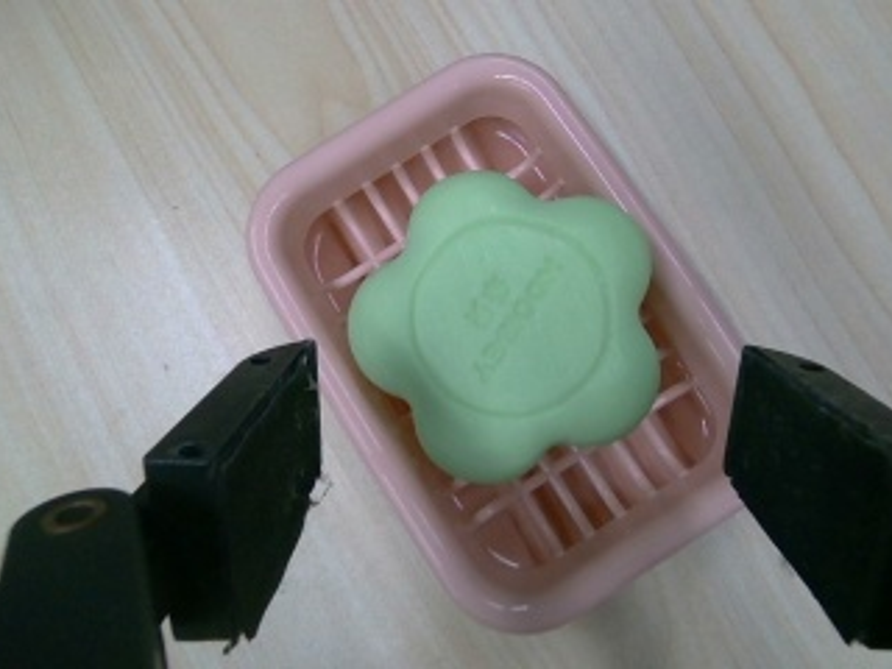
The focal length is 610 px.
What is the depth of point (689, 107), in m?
0.175
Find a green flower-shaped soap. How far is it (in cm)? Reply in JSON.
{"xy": [500, 335], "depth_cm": 11.8}
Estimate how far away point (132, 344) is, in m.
0.175
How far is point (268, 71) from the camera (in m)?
0.181
